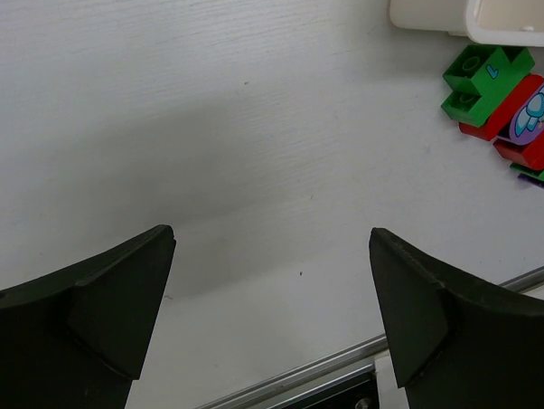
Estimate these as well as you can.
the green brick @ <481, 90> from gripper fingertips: 216 mm.
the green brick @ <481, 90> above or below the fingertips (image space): Above.
